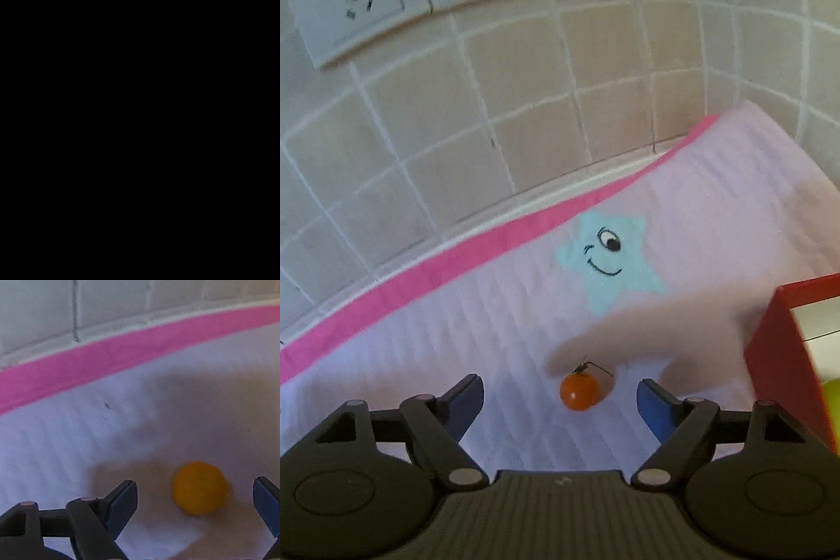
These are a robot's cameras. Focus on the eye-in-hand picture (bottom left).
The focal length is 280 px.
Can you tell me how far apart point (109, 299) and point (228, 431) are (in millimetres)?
160

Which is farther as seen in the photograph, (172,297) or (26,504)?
(172,297)

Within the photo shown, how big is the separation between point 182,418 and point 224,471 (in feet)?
0.18

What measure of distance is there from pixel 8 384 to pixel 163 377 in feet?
0.45

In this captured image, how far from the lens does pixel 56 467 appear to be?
0.634 ft

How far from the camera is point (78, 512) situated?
9.2cm

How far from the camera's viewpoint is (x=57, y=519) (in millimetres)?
95

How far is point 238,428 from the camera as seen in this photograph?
0.758ft

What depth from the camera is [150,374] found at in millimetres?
253

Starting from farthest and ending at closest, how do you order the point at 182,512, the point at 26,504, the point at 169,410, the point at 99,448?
the point at 169,410
the point at 99,448
the point at 182,512
the point at 26,504

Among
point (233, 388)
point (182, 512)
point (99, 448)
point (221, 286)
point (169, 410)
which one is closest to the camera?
point (182, 512)

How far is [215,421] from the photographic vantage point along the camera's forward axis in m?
0.23

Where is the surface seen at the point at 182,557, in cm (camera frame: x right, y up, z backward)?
(2.4, -8.9, -16.5)

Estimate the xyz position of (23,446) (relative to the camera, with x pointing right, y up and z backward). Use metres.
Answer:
(-0.089, -0.020, -0.199)

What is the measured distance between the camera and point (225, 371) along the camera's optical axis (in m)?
0.27

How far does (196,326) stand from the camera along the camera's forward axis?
0.945 ft

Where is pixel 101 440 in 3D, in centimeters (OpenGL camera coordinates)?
(-2.9, -1.6, -21.0)

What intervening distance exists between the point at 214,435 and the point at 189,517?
74mm

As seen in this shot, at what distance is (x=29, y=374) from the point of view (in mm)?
222

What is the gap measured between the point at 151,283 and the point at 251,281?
157 mm

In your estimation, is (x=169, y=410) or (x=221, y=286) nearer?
(x=169, y=410)

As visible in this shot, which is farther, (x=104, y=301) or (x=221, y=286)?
(x=221, y=286)

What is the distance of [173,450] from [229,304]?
0.736ft
